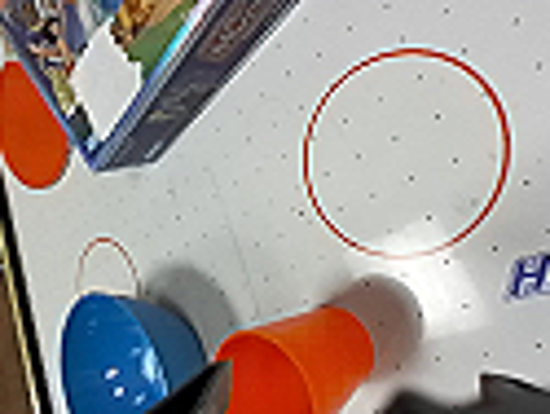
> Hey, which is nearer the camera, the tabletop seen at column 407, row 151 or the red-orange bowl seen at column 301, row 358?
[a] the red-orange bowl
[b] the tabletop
a
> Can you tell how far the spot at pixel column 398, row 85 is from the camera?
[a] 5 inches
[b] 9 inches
b
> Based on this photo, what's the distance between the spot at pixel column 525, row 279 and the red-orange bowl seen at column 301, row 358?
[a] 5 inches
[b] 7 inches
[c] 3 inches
a
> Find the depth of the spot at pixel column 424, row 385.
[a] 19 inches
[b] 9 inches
b
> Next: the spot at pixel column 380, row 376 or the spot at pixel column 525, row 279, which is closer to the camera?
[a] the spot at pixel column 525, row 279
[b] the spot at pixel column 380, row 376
a
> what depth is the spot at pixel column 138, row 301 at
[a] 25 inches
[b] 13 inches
b
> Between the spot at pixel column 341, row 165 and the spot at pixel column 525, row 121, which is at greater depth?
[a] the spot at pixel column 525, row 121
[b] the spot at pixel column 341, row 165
b
